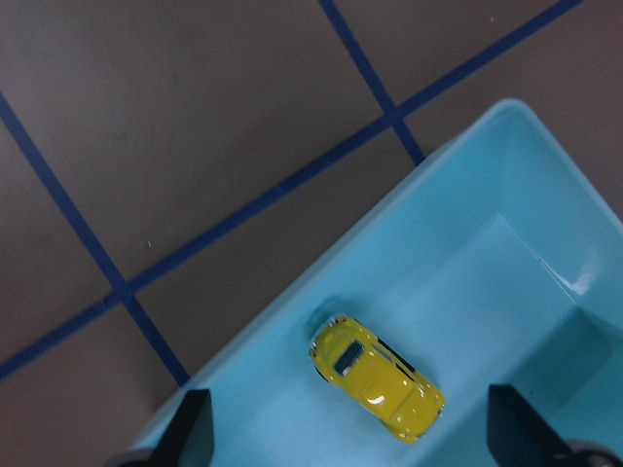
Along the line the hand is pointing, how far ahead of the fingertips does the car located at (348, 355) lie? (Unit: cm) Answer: 15.1 cm
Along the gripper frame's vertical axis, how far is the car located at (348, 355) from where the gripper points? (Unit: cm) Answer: down by 4.4 cm
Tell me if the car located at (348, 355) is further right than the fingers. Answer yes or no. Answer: yes
